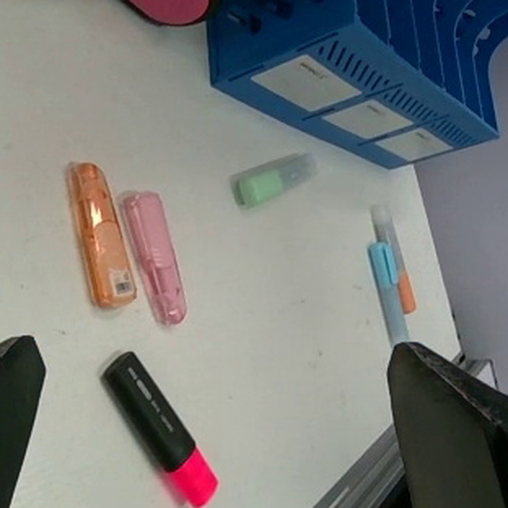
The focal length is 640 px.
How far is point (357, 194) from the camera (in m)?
0.66
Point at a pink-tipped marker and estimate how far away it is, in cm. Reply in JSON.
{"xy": [160, 430], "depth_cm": 37.5}
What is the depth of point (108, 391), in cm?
36.7
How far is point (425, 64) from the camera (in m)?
0.56
